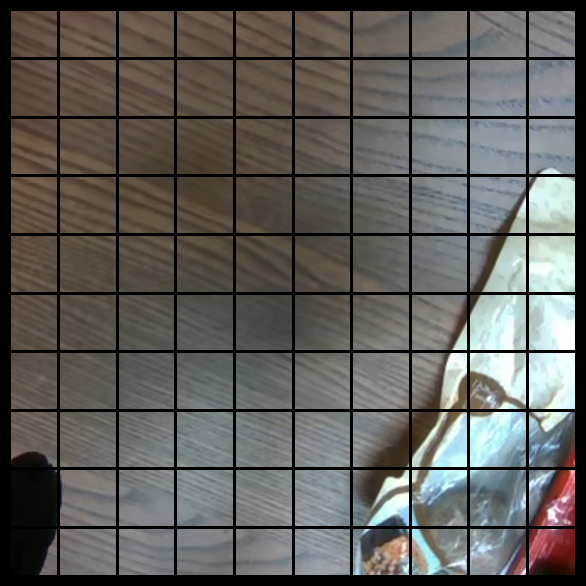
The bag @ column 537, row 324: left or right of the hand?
Right.
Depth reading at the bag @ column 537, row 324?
24.7 cm.
